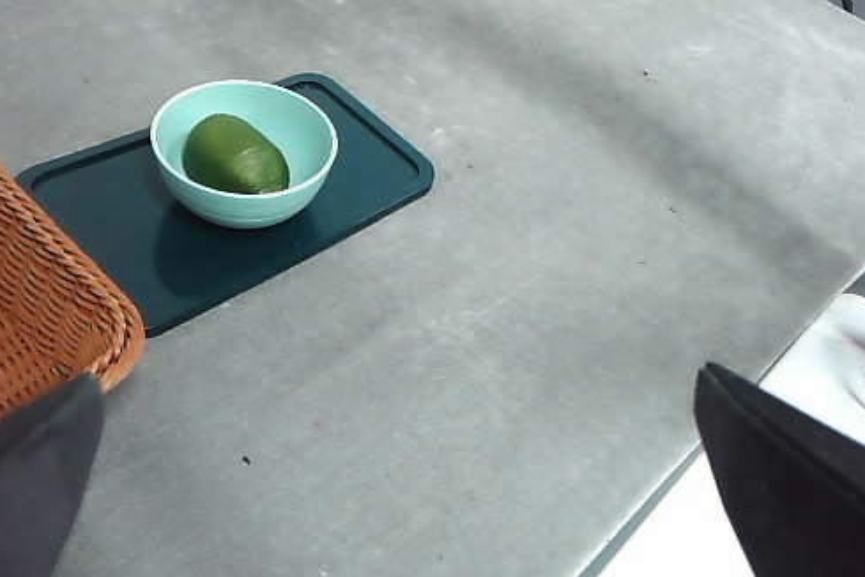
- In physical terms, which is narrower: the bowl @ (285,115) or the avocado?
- the avocado
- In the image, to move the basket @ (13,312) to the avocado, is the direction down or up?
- up
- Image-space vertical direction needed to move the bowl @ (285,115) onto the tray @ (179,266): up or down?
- down
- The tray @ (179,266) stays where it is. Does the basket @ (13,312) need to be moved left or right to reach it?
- right
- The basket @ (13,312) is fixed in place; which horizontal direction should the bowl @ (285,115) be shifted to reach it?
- left
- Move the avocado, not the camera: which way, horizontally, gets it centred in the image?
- right
